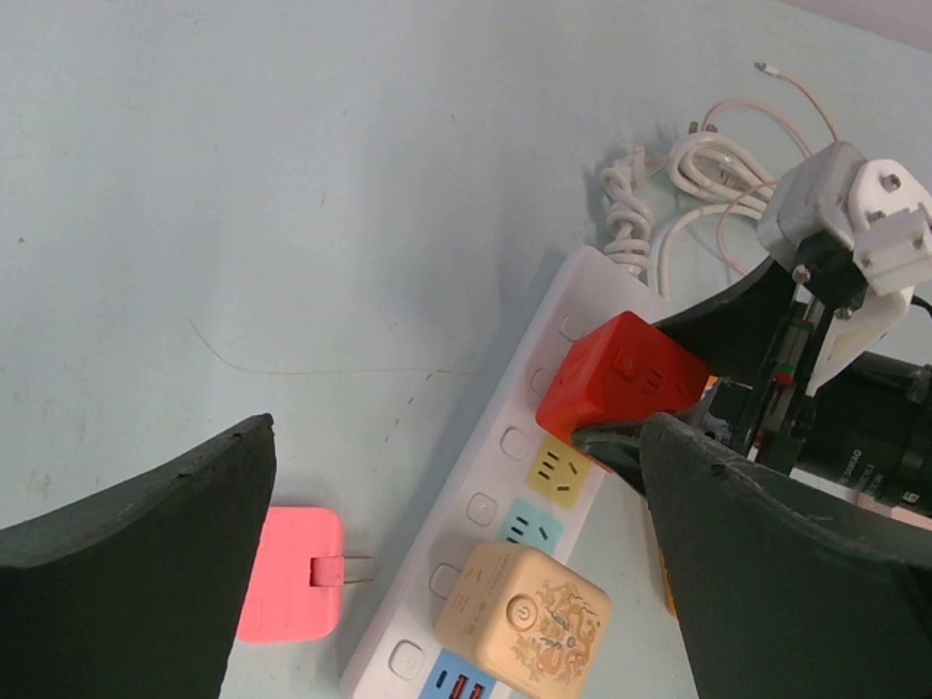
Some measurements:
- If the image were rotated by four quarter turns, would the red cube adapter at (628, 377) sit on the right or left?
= right
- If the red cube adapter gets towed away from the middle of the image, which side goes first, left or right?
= right
